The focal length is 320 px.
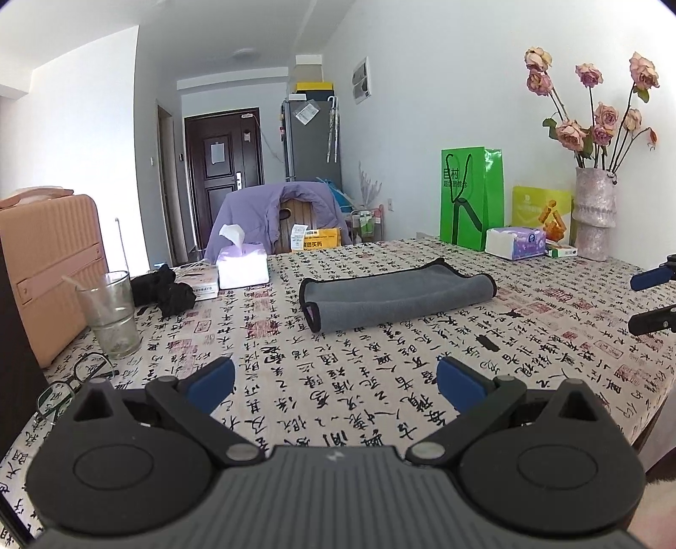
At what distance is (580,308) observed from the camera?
16.01 inches

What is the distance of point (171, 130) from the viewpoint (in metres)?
3.582

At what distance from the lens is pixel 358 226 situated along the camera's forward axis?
2.298m

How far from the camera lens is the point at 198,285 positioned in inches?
22.35

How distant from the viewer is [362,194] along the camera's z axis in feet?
8.978

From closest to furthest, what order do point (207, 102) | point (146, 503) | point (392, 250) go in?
point (146, 503)
point (392, 250)
point (207, 102)

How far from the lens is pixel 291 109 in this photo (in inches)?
117.09

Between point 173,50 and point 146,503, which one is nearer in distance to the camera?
point 146,503

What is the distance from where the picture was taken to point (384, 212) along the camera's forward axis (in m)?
2.338

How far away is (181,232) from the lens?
4.030 metres

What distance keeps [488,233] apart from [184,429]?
2.622ft

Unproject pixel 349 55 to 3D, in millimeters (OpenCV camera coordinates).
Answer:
(107, -2043, 2455)

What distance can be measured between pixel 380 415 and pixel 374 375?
0.062 meters

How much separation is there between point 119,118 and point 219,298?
8.981 ft

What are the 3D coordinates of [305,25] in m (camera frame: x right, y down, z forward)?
(-0.332, -2.628, 2.577)

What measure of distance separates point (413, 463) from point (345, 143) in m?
3.258

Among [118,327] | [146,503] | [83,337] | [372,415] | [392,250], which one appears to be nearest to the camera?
[146,503]

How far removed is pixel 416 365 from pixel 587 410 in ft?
0.900

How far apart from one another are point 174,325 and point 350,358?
0.295 m

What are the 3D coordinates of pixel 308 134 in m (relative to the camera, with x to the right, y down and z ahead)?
(-0.308, -1.468, 3.105)

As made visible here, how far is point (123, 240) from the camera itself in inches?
95.96

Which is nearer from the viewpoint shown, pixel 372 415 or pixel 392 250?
pixel 372 415

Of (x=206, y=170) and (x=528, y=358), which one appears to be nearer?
(x=528, y=358)
